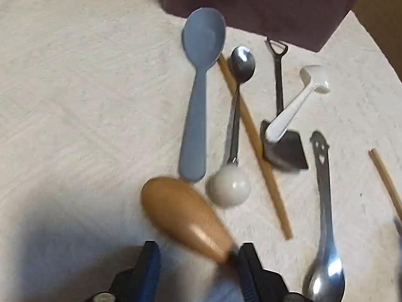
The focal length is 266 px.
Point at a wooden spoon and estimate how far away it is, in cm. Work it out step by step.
Position in the image: (186, 217)
Edge pixels: (147, 181), (229, 260)
Span in pixels = sqrt((229 - 147)^2 + (260 - 181)^2) = 114 px
Physical span ≈ 5.9 cm
Depth = focal length * physical span / span in pixels = 266 * 5.9 / 114 = 13.8 cm
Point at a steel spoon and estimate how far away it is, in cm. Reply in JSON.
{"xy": [326, 232], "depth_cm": 15.4}
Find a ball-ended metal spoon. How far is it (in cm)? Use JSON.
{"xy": [235, 128], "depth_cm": 17.1}
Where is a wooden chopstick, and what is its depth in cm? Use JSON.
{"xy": [390, 185], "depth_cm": 18.7}
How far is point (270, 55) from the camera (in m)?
0.224
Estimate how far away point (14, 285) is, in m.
0.102
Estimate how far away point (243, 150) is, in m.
0.167
